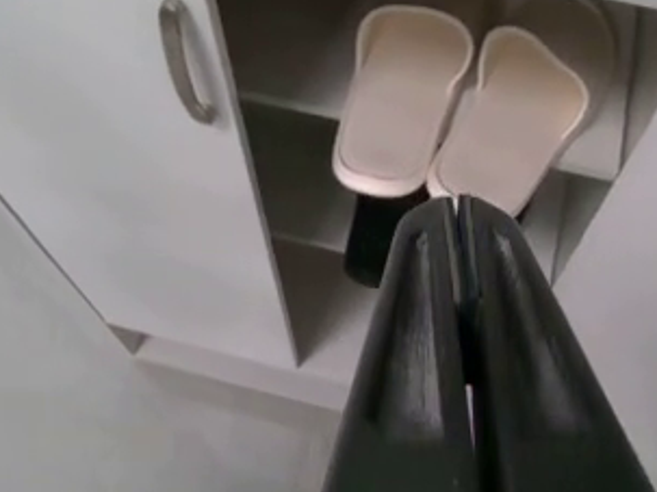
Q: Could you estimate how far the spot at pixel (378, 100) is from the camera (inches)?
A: 19.5 inches
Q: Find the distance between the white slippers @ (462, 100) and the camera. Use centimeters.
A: 49.7 centimeters
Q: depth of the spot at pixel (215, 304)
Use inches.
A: 32.2 inches
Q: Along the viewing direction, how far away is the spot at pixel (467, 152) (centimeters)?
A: 47.9 centimeters
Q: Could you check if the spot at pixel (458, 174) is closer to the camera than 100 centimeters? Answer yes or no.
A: Yes
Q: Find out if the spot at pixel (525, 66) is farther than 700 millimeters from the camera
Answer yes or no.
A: No
